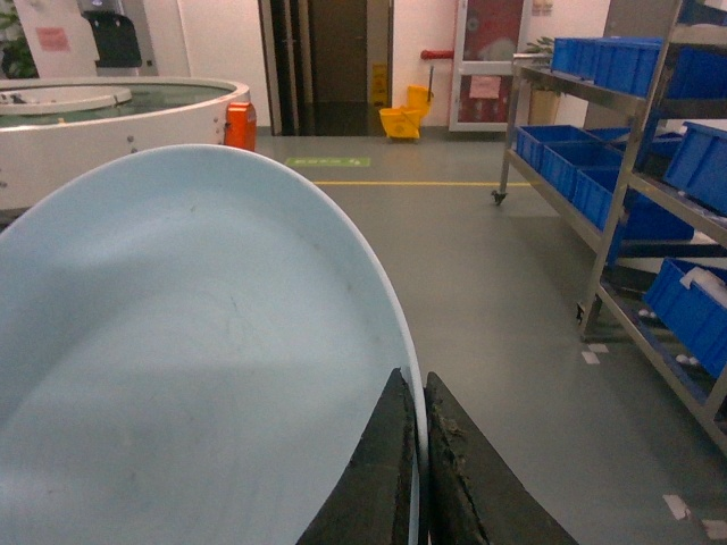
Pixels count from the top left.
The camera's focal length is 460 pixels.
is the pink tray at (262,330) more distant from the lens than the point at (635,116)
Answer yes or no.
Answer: I can't find the pink tray in this picture.
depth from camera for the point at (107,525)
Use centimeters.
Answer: Maybe 11.9 cm.
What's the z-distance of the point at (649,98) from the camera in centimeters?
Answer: The camera is 138.1 cm from the point at (649,98).
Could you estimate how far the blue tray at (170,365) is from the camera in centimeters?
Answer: I'd say 13.2 cm.
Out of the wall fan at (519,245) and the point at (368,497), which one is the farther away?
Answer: This image doesn't seem to have a wall fan in it.
